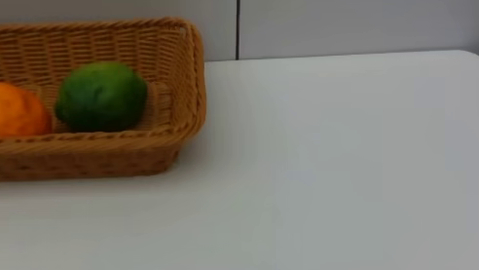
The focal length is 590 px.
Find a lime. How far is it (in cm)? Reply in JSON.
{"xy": [101, 97], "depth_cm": 54.3}
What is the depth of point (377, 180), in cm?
54.2
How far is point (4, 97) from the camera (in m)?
0.510
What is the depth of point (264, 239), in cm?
49.7
